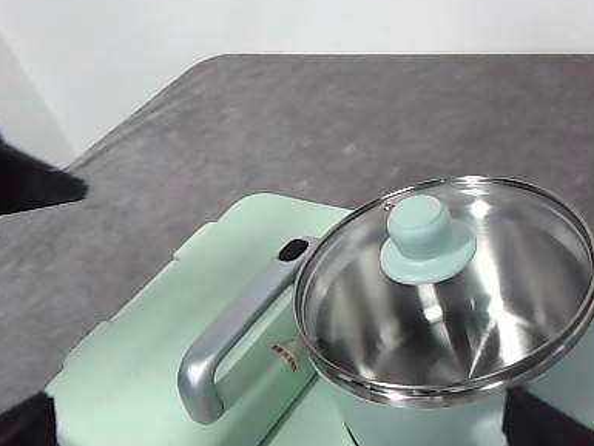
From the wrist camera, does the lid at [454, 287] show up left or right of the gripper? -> right
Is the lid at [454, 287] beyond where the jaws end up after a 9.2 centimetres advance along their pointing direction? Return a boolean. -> true
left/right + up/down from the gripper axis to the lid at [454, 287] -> right by 8.6 centimetres; down by 7.2 centimetres
